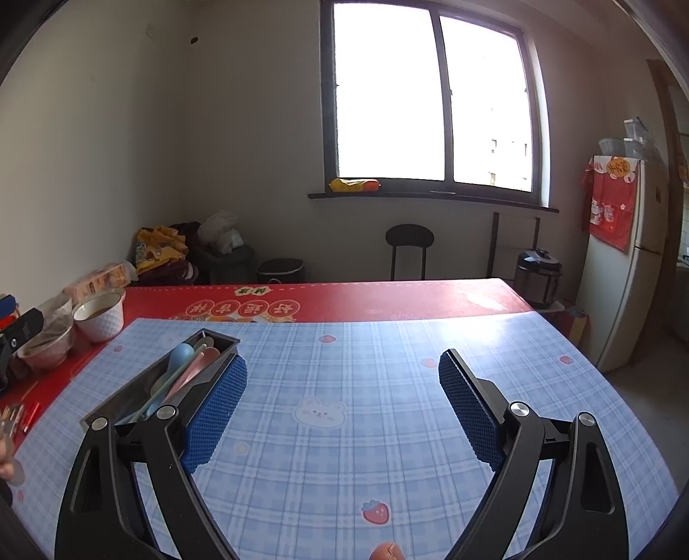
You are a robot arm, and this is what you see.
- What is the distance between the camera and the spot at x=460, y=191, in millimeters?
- 1369 mm
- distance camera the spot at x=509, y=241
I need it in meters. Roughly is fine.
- 1.34 m
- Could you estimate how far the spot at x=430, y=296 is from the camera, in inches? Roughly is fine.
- 24 in
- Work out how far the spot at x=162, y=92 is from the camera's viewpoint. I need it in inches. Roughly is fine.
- 35 in
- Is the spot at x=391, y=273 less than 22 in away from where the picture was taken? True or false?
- False
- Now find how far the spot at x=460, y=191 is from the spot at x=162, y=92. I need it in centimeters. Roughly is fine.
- 179 cm
